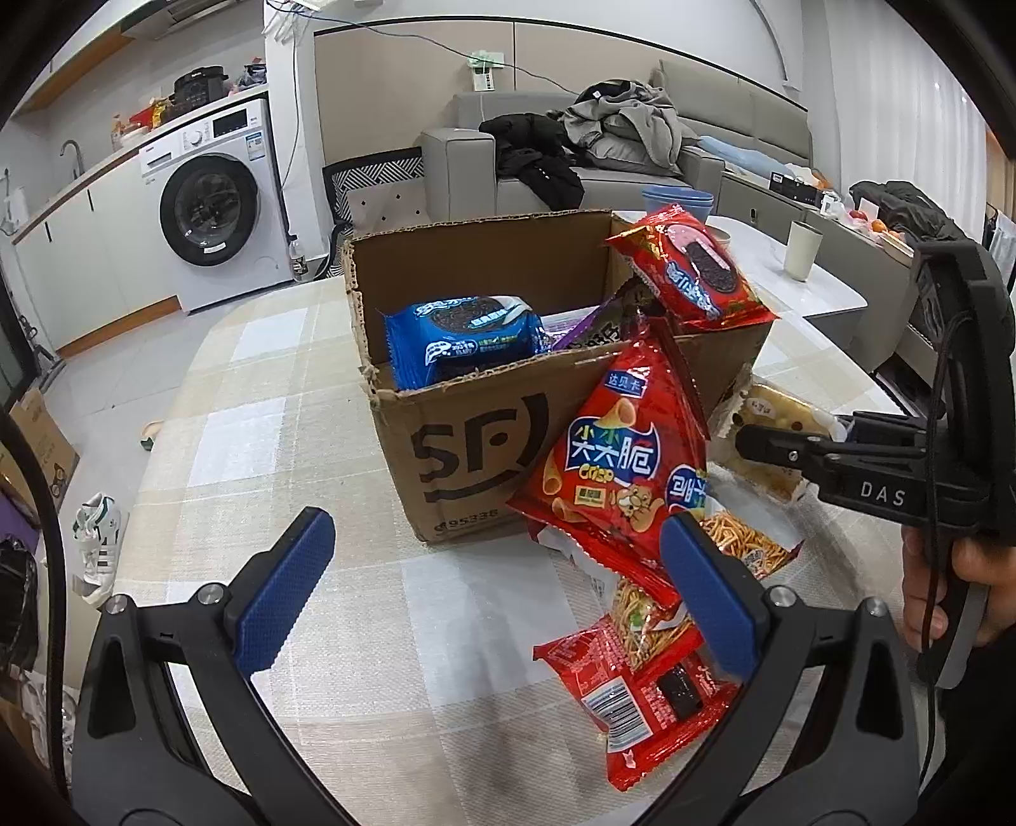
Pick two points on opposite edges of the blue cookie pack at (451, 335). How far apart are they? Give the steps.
Actual span: about 6.8 cm
Endpoints: (388, 354), (534, 312)
Span in the image = sqrt((534 - 388)^2 + (354 - 312)^2) = 152 px
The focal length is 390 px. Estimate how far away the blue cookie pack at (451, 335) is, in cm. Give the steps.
Distance from the camera = focal length * actual span / span in the image = 390 * 6.8 / 152 = 17.4 cm
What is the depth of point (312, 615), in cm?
16.3
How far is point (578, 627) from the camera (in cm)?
16.1
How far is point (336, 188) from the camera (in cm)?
185.1
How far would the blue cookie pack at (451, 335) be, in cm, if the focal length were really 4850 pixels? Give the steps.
Distance from the camera = focal length * actual span / span in the image = 4850 * 6.8 / 152 = 217.0 cm
